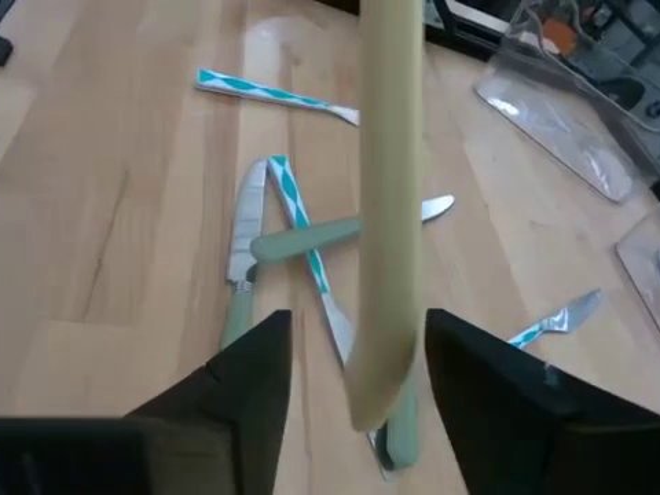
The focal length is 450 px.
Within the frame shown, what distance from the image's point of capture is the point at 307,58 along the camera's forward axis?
0.458 m

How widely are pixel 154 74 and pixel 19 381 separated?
25.7cm

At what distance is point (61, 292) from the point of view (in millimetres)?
223

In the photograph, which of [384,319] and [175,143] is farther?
[175,143]

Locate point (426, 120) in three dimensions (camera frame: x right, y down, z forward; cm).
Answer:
(10.1, -13.3, 47.1)

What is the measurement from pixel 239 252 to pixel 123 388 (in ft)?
0.338

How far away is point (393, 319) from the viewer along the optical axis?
0.100 meters

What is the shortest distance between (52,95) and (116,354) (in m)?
0.200

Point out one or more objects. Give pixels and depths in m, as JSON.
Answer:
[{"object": "yellow-handled utensil", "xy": [392, 164], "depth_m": 0.097}]

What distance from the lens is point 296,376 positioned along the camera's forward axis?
0.808 feet

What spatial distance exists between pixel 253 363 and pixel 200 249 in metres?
0.208

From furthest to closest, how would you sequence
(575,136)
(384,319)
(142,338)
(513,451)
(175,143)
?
(575,136), (175,143), (142,338), (384,319), (513,451)

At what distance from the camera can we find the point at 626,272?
1.443 feet

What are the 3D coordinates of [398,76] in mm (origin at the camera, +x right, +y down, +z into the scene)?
(14, -36, 96)

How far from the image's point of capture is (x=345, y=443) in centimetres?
23.4

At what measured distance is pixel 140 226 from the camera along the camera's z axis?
0.265 m

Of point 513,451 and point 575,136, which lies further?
point 575,136

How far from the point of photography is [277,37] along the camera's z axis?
1.516 ft
